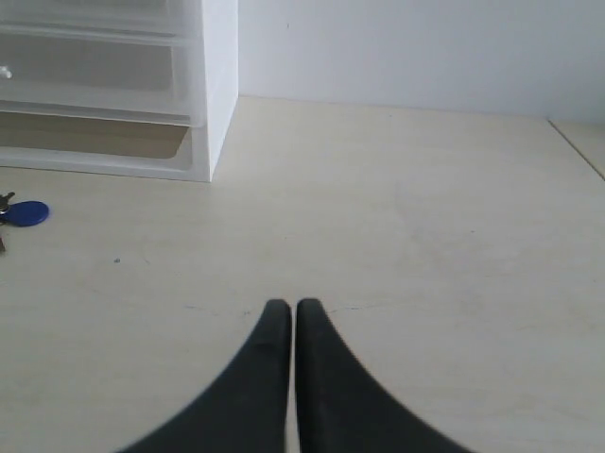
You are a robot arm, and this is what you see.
I'd like the distance from the camera to the blue fob at pixel (29, 214). Give it in inches. Format: JSON

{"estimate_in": 16.2}

How long would a straight line from the spot at (259, 417) to the blue fob at pixel (29, 214) be? Give it in inches. Format: JSON

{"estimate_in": 16.4}

Tell me the distance between the spot at (384, 366) and the spot at (197, 319). Give it in inches. Format: JSON

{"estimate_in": 5.2}

How far away from the viewer does the spot at (259, 417) sit? Give it in inches. Format: JSON

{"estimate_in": 2.6}

Measure how much further back the spot at (384, 366) is relative to the spot at (329, 367). Give it in inches. Format: JSON

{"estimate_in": 8.9}

What depth would a depth sensor at the camera report for the spot at (197, 319)? Give it in inches. Format: JSON

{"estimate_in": 13.0}

Say the depth of the spot at (553, 224). Give it in inches. Format: JSON

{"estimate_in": 17.9}

Which of these is closer to the viewer: the spot at (204, 324) or the spot at (404, 16)? Format: JSON

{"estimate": "spot at (204, 324)"}

